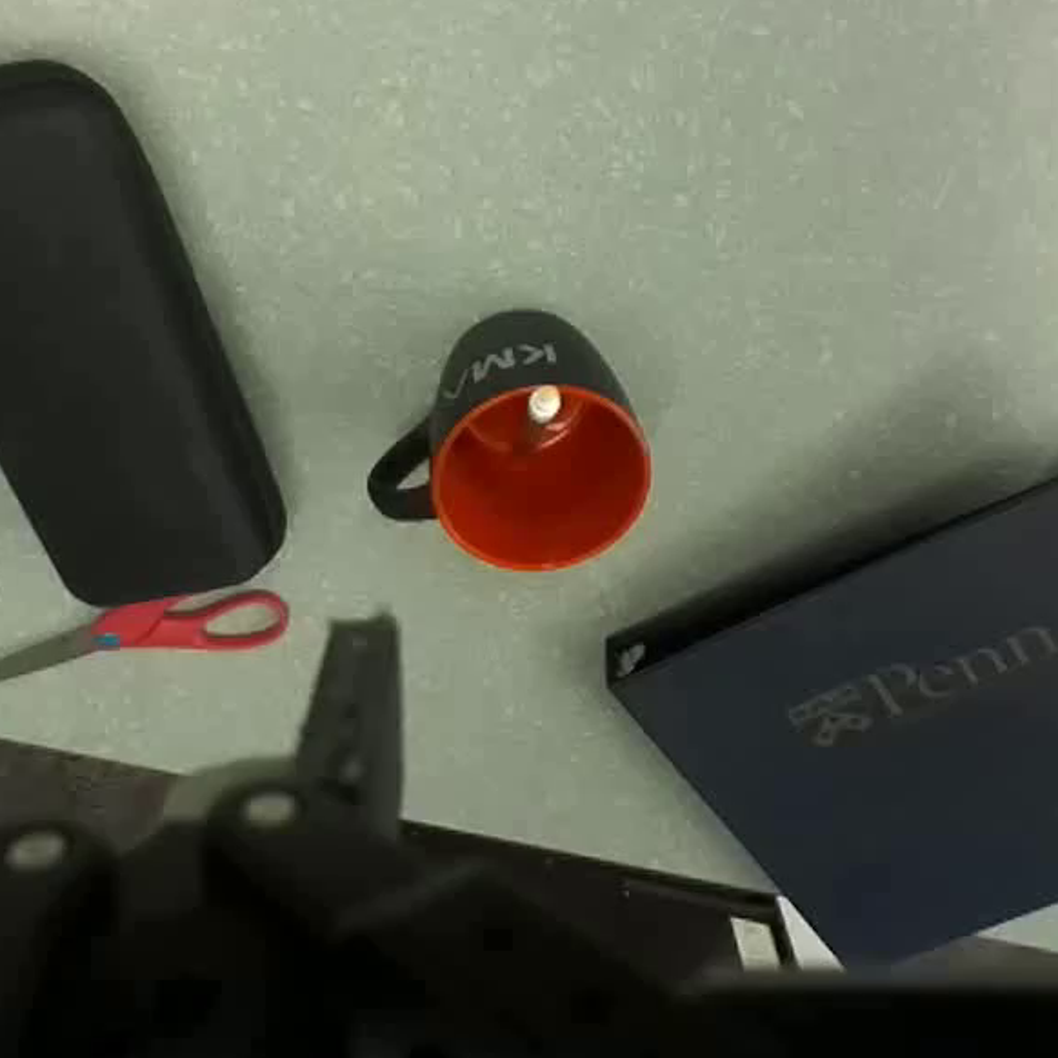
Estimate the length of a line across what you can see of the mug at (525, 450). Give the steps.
Actual size ≈ 9.9 cm
Edge pixels: (437, 393), (633, 521)
Size in pixels = √((633 − 437)² + (521 − 393)²) = 234 px
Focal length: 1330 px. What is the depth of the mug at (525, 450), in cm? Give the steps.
Depth = focal length × actual size / size in pixels = 1330 × 9.9 / 234 = 56.3 cm
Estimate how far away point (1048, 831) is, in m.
0.688
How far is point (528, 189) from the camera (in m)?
0.556
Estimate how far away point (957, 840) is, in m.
0.698
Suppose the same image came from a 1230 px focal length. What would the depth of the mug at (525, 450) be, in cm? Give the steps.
Depth = focal length × actual size / size in pixels = 1230 × 9.9 / 234 = 52.0 cm
